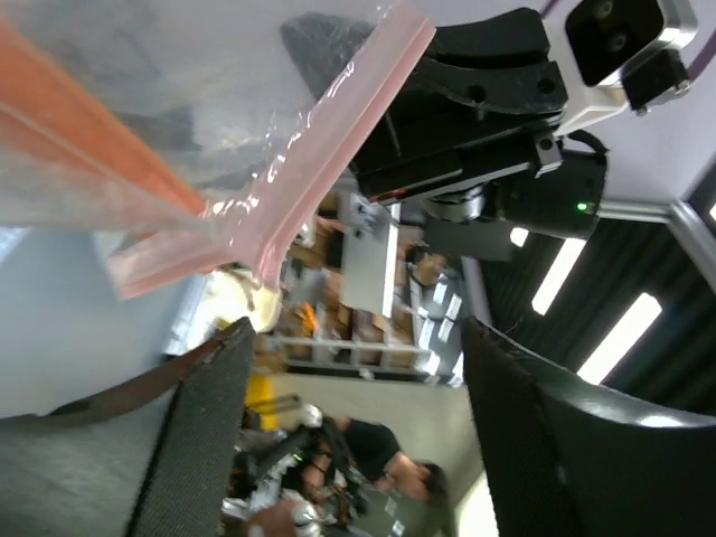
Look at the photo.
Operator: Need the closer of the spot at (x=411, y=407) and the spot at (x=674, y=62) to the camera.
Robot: The closer one is the spot at (x=674, y=62).
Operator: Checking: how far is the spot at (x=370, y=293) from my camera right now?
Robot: Roughly 44 in from the viewpoint.
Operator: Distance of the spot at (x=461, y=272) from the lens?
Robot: Somewhere near 206 in.
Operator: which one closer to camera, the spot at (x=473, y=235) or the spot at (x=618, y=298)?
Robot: The spot at (x=473, y=235) is the nearer one.
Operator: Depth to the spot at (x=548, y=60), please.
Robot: Roughly 8 in.
